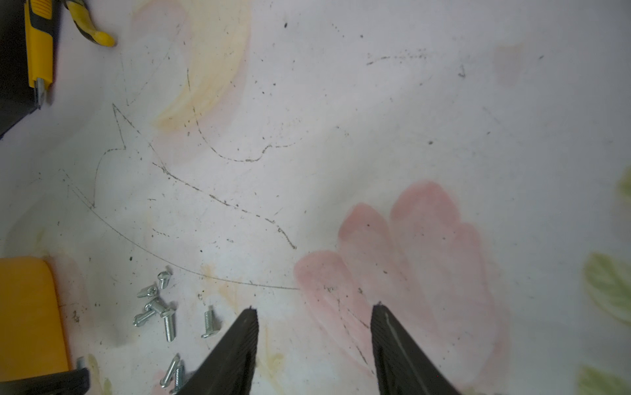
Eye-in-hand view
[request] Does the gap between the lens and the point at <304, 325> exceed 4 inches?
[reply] Yes.
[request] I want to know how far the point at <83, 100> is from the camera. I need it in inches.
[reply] 9.9 inches.
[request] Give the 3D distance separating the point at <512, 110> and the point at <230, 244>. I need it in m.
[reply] 0.187 metres.
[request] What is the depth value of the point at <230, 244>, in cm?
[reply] 16.9 centimetres.
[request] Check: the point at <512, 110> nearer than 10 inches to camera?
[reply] Yes.
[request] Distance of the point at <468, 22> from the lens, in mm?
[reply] 116 millimetres.
